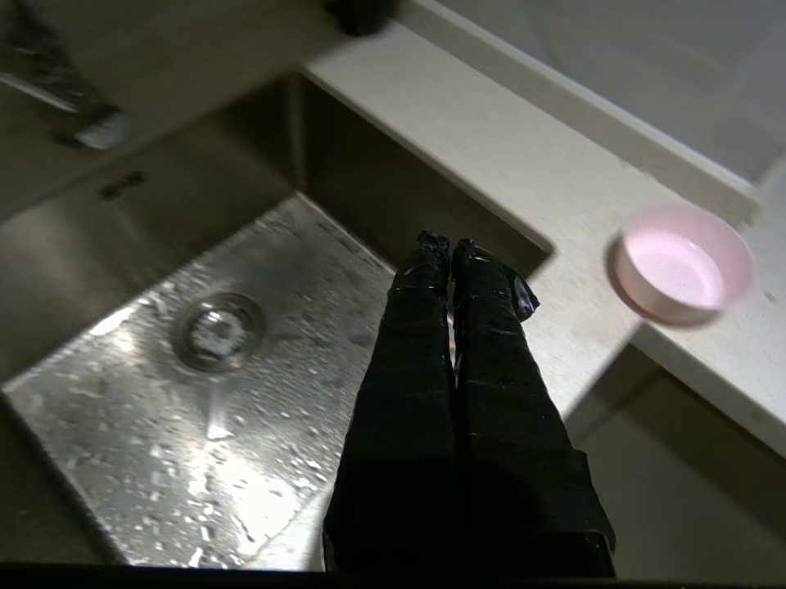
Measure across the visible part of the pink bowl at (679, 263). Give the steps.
Physical span ≈ 12.0 cm
Endpoints: (628, 297), (733, 228)
Span in the image = √((733 − 628)² + (297 − 228)²) = 126 px
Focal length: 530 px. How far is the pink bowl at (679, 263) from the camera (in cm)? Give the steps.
Distance from the camera = focal length × physical span / span in the image = 530 × 12.0 / 126 = 50.5 cm
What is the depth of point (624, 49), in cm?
53.2
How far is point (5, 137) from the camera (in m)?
0.540
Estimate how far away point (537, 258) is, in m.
0.543
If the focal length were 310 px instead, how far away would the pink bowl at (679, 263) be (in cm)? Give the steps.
Distance from the camera = focal length × physical span / span in the image = 310 × 12.0 / 126 = 29.5 cm
